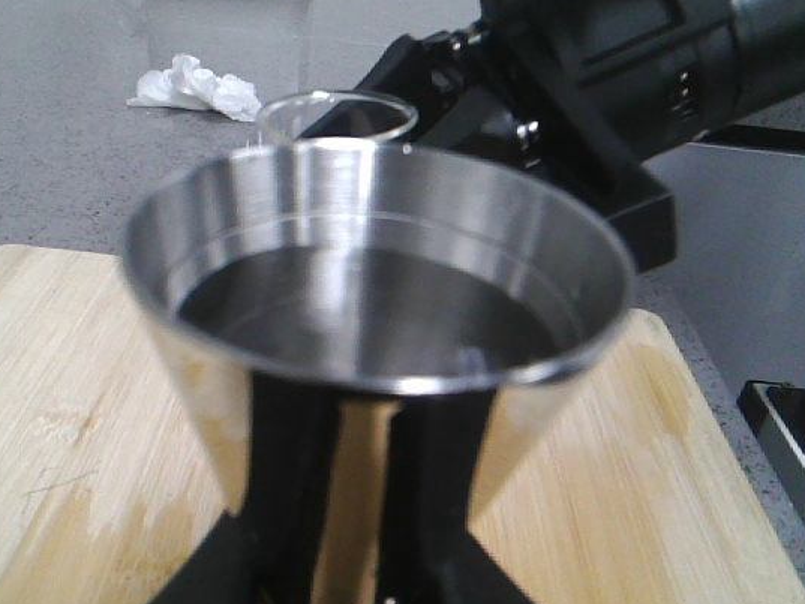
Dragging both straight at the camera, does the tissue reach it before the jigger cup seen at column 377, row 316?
no

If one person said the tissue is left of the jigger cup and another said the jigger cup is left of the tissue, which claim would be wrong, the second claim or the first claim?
the second claim

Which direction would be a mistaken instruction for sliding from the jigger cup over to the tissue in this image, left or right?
right

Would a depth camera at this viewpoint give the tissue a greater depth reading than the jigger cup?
yes

